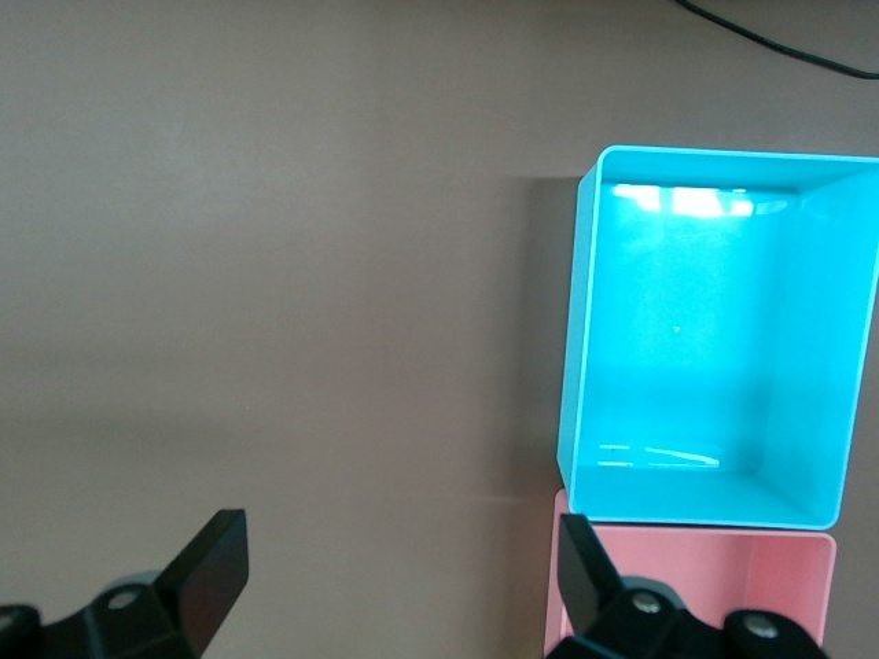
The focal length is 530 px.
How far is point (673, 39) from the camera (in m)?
0.504
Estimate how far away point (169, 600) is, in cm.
11.2
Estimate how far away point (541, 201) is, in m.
0.526
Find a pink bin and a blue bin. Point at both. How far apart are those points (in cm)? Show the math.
Pink bin: pixel (724, 570), depth ≈ 57.8 cm
Blue bin: pixel (724, 273), depth ≈ 53.5 cm
Offset in the image plane ≈ 32.2 cm
Depth offset = 57.8 - 53.5 = 4.3 cm
Straight-line distance = √(offset in the image plane² + depth offset²) = √(32.2² + 4.3²) = 32.5 cm
